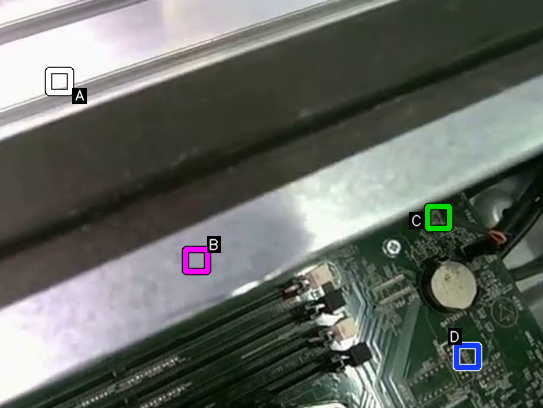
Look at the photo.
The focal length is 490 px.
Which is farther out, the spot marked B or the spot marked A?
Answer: the spot marked A
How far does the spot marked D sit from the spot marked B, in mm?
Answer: 196 millimetres
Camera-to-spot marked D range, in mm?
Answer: 205 millimetres
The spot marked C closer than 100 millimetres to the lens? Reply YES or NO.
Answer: NO
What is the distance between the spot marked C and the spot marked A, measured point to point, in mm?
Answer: 178 millimetres
